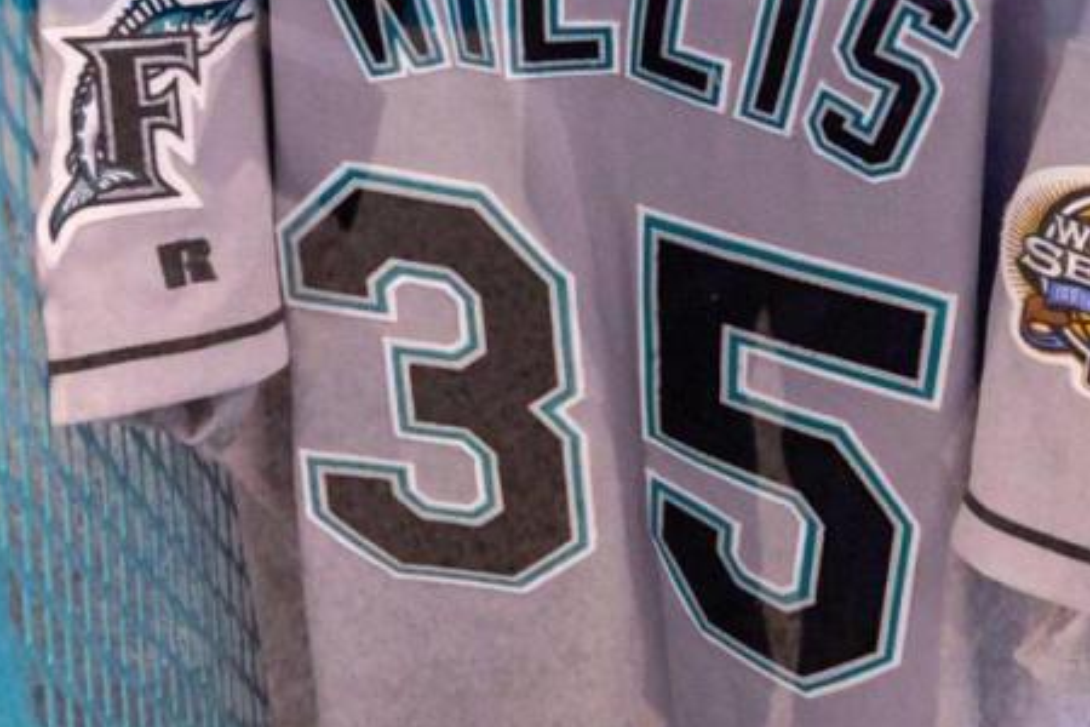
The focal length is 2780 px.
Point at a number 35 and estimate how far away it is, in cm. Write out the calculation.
Pixel: (679, 418)
Edges: (284, 277), (911, 522)
Size in pixels = sqrt((911 - 284)**2 + (522 - 277)**2) = 673 px
Real size ~ 30.4 cm
Distance = focal length * real size / size in pixels = 2780 * 30.4 / 673 = 125.6 cm
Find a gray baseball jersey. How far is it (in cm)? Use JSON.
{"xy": [689, 231], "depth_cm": 120.1}
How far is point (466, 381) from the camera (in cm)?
126.5
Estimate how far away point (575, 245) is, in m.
1.22
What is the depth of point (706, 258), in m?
1.21
